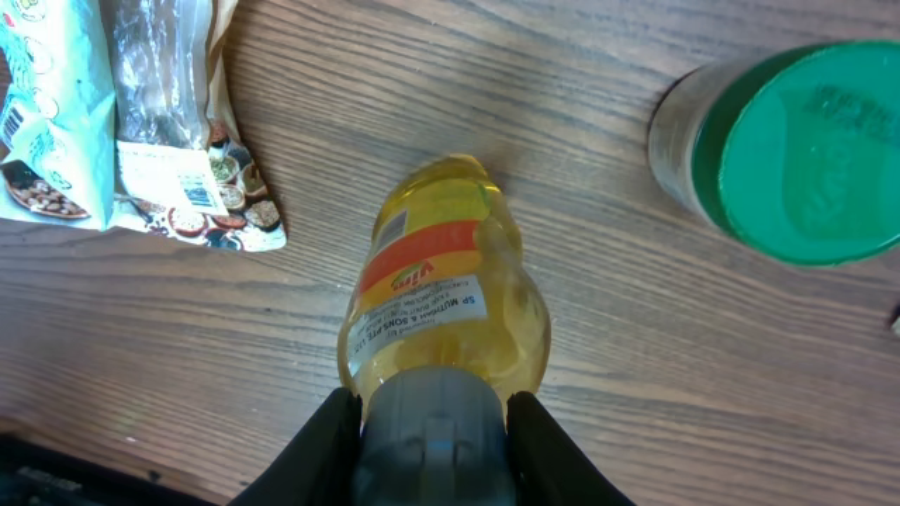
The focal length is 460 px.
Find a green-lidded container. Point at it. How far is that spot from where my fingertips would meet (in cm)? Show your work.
Where the fingertips would meet: pixel (445, 418), depth: about 9.5 cm
Green-lidded container: pixel (776, 125), depth: about 13.1 cm
Forward = object depth - fingertip depth = 13.1 - 9.5 = 3.6 cm
Right of the fingertips: about 9.7 cm
Down from the fingertips: about -7.1 cm
Straight-line distance = sqrt(forward^2 + right^2 + down^2) = sqrt(3.6^2 + 9.7^2 + (-7.1)^2) = 12.5 cm
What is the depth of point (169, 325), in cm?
29.3
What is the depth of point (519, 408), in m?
0.085
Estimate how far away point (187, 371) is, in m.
0.304
